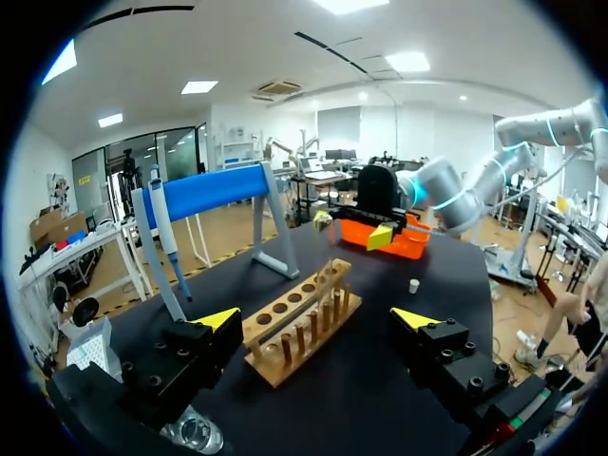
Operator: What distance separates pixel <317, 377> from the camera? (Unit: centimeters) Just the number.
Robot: 24.4
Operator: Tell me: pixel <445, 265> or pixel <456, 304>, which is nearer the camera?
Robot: pixel <456, 304>
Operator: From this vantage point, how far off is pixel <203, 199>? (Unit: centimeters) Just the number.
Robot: 31.8
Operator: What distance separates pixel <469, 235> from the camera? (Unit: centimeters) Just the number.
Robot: 245.9
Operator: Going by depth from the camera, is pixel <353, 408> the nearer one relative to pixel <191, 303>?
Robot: Yes
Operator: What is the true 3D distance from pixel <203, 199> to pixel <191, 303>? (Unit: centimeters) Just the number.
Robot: 24.0
